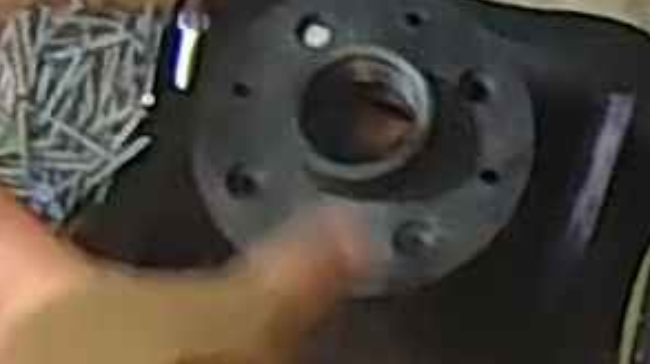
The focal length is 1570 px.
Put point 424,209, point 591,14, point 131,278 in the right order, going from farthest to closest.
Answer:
1. point 591,14
2. point 424,209
3. point 131,278

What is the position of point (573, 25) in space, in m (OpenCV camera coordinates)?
(0.085, -0.054, 0.537)

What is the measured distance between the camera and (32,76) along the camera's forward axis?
1.764 feet

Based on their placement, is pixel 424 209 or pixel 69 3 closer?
pixel 424 209

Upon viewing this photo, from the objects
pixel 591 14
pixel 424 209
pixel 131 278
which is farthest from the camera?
pixel 591 14

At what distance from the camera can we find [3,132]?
53.1cm

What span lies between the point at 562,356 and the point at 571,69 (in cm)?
9.6

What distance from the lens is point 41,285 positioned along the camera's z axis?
0.370 meters

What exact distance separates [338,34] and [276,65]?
0.072ft

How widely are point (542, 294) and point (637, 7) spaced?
11.0 centimetres

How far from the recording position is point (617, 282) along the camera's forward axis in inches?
20.35

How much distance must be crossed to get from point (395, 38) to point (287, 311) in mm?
126

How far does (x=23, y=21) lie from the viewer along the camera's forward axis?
1.775ft

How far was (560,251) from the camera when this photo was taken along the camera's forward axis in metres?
0.517

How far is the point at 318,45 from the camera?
473 mm

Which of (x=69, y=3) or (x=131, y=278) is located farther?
(x=69, y=3)

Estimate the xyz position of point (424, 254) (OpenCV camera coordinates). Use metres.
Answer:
(0.028, 0.020, 0.438)

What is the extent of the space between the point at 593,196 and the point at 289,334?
7.41 inches

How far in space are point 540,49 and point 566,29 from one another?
0.055ft

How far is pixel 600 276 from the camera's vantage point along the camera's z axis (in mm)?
516

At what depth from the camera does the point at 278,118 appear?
457 millimetres

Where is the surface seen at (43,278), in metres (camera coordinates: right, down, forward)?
(-0.065, 0.022, 0.371)
